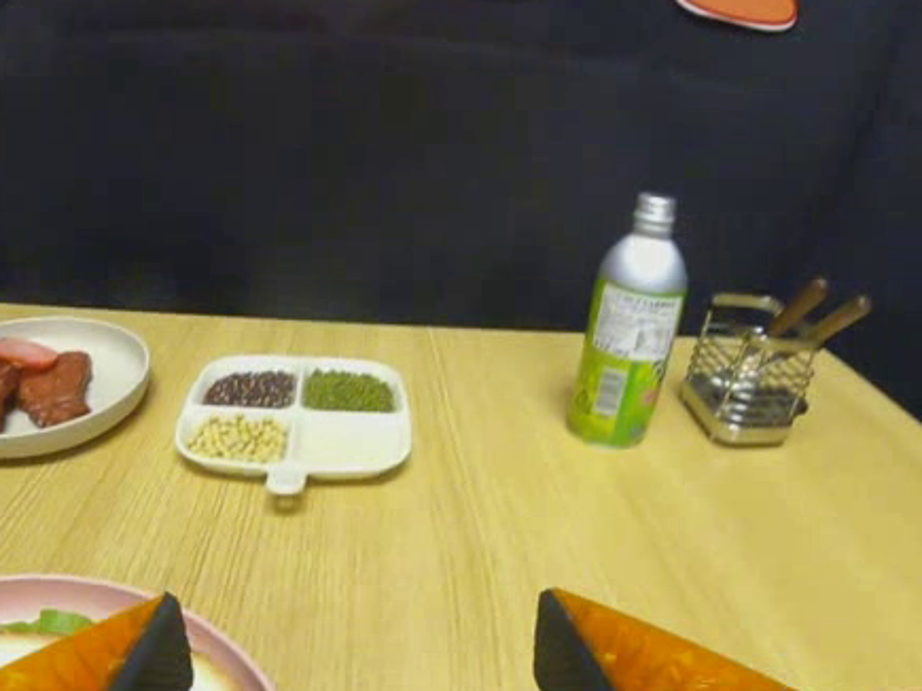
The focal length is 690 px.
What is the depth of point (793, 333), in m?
0.459
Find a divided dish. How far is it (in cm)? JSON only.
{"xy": [291, 412], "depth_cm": 49.8}
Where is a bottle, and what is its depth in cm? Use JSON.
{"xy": [630, 327], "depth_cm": 45.1}
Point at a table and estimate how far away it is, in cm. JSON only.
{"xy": [473, 554], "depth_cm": 37.7}
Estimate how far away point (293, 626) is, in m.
0.311
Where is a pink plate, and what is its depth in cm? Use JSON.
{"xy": [263, 689], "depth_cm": 23.5}
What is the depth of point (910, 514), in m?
0.390
